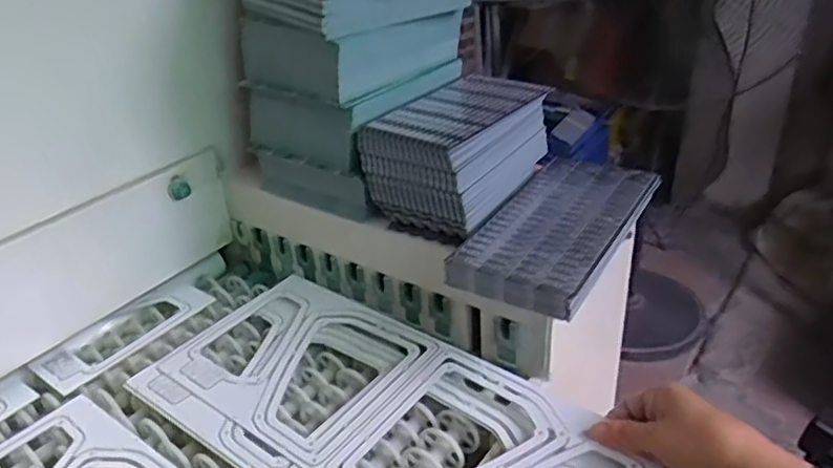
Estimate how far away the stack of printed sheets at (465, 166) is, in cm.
63.4
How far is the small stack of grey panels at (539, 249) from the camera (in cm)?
59.5
